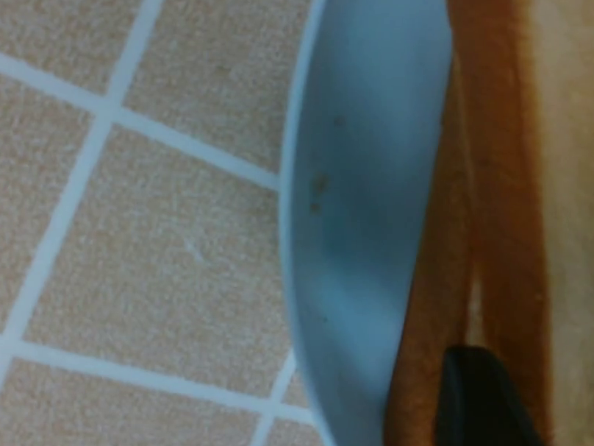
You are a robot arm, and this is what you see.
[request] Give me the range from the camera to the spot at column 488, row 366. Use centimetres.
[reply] about 10.5 centimetres
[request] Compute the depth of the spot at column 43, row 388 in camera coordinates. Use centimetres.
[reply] about 11.7 centimetres
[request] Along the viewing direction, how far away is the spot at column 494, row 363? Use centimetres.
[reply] about 10.6 centimetres
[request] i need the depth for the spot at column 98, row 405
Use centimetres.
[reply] about 12.2 centimetres
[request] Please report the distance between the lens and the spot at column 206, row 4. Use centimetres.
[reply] about 11.6 centimetres
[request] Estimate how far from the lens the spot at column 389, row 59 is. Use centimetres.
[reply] about 11.6 centimetres
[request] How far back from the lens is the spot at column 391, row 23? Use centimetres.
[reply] about 11.5 centimetres
